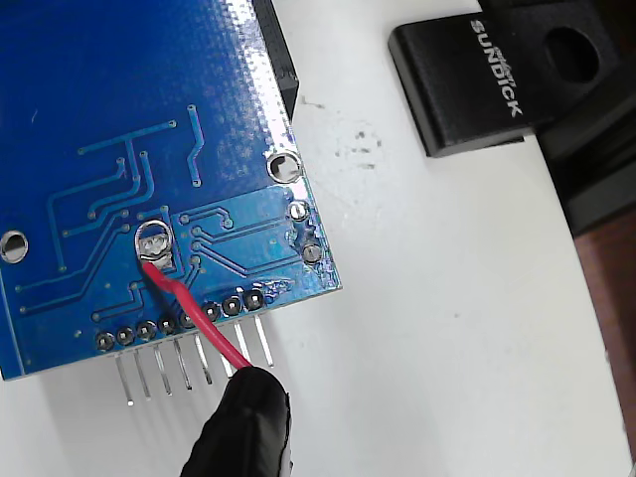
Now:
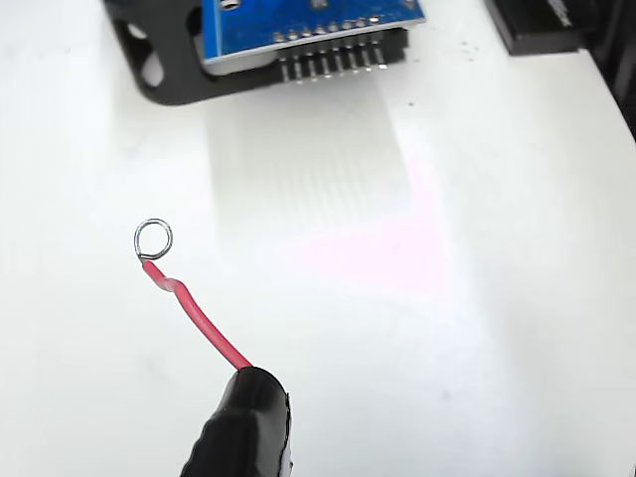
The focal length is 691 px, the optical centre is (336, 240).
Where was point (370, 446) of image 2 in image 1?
out of view
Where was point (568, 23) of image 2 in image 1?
[518, 110]
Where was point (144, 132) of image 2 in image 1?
out of view
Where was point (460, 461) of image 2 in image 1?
out of view
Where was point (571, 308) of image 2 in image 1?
out of view
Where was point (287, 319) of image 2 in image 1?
out of view
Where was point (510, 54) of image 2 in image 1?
[429, 155]
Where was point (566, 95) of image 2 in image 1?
[504, 223]
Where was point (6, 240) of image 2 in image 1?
out of view
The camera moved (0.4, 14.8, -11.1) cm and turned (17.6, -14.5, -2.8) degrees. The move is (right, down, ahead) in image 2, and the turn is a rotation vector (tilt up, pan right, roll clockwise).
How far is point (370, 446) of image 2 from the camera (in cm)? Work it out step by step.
Match in image 1: out of view, so can't triangulate
Depth by eye: about 25.4 cm
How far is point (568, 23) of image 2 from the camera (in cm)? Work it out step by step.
Match in image 1: (518, 110)
Lens distortion: too large to triangulate
Depth by eye: about 33.9 cm
